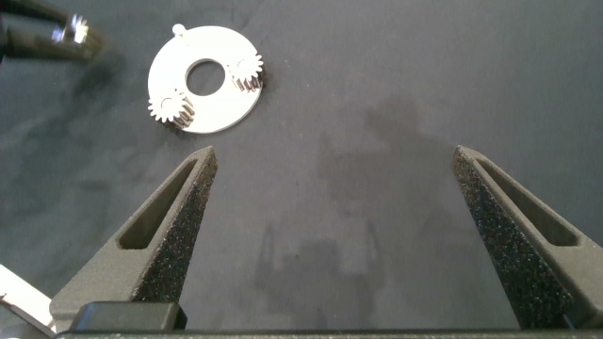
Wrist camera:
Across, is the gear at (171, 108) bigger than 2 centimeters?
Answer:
yes
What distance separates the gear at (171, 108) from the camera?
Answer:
I'd say 32.8 centimeters.
